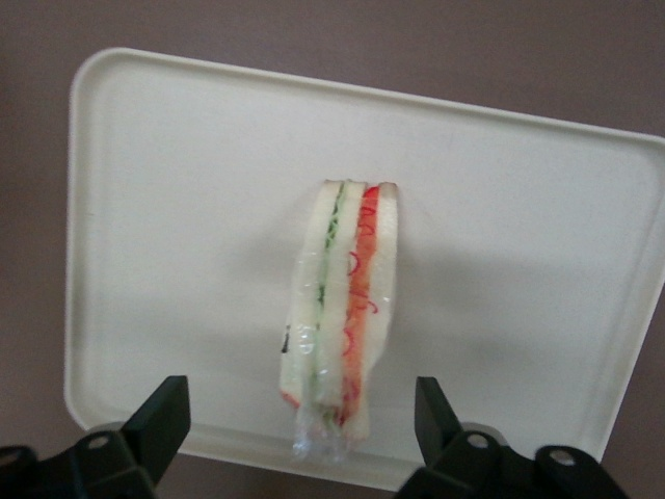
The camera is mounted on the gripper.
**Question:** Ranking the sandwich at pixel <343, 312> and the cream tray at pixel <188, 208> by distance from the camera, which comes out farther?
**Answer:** the cream tray

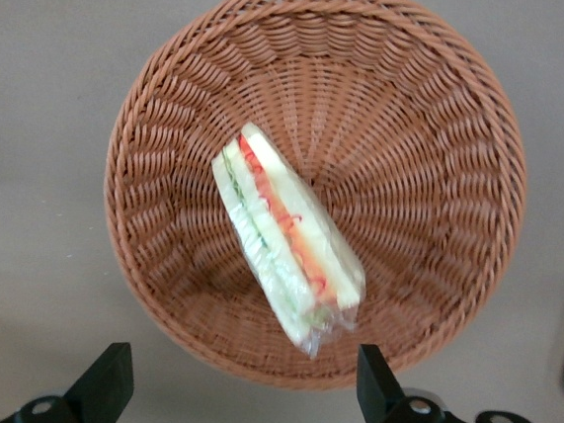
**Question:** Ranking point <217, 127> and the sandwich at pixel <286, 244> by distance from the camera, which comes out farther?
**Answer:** point <217, 127>

